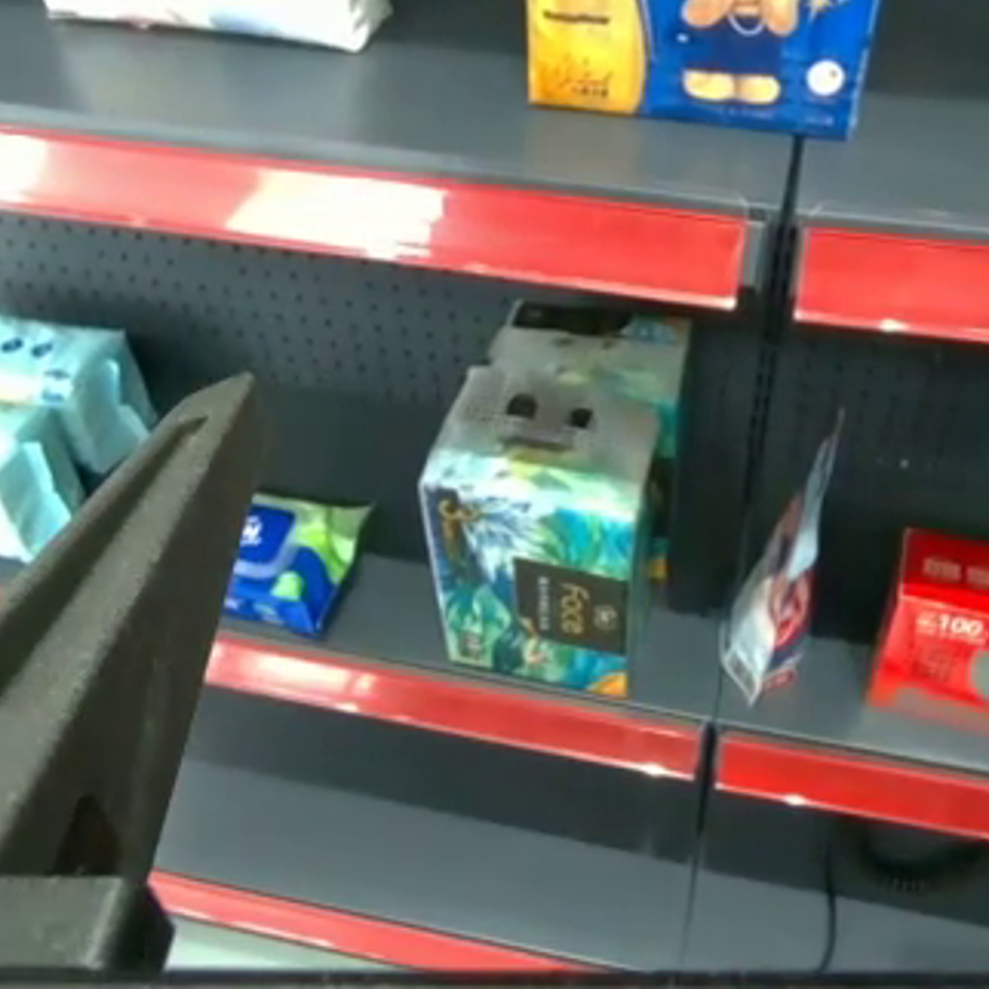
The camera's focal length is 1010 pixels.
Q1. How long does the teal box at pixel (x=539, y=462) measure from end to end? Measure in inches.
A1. 8.2

